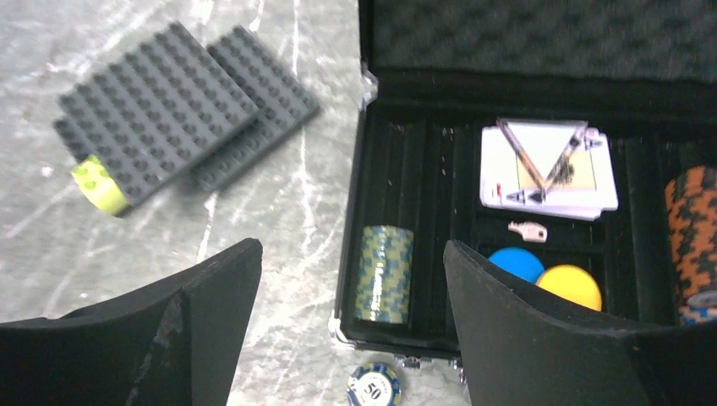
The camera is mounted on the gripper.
would 13 cm of forward travel leave the gripper short of the blue disc near (514, 258)
Return a boolean.
=> false
Please find the distance between the yellow disc near (566, 281) and the gripper's fingertips. Answer in cm.
=> approximately 20.4 cm
What lateral correction lines the TCP up with the blue disc near (514, 258)? Answer in cm.
=> 12.4 cm right
